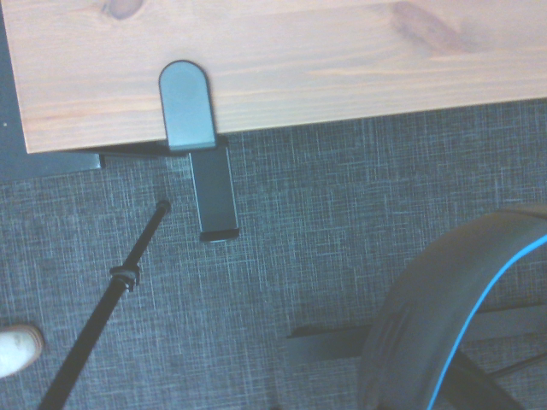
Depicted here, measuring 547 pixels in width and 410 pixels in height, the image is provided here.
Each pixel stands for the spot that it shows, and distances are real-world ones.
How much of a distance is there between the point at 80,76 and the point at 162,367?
3.239ft

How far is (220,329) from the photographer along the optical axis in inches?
48.83

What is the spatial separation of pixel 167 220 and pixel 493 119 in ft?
2.562

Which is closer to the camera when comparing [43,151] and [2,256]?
[43,151]

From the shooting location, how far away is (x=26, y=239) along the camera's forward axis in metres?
1.223

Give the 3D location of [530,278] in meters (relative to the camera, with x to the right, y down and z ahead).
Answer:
(0.618, 0.189, 1.265)

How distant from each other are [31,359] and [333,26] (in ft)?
3.679

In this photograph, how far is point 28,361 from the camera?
120.1 cm

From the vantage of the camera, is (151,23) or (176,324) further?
(176,324)

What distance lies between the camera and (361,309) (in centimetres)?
123.4

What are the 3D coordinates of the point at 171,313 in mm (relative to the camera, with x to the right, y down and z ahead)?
(-245, 270, 1237)

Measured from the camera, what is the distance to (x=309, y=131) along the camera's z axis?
3.883 feet

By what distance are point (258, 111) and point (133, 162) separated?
2.792 feet

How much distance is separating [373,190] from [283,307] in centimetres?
35.0

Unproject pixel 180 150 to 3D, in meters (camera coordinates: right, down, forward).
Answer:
(-0.076, -0.041, 0.419)

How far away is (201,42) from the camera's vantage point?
0.405 m

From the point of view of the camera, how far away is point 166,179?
1.203 meters

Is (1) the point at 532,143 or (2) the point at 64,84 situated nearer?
(2) the point at 64,84

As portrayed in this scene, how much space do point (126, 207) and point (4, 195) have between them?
280 mm

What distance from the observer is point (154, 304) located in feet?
4.053

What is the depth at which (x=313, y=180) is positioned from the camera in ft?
3.926
